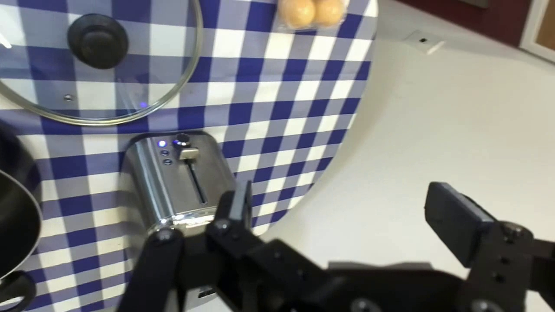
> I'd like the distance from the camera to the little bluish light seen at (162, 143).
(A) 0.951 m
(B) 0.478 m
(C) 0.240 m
(B)
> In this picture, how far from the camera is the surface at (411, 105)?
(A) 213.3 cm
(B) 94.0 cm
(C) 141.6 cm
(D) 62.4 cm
(B)
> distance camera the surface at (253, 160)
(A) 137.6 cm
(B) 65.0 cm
(B)
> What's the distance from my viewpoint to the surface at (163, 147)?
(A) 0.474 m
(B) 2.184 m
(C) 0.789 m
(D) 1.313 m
(A)
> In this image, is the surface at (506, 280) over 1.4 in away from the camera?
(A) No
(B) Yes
(B)
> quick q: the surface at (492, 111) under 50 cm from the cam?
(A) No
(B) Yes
(A)
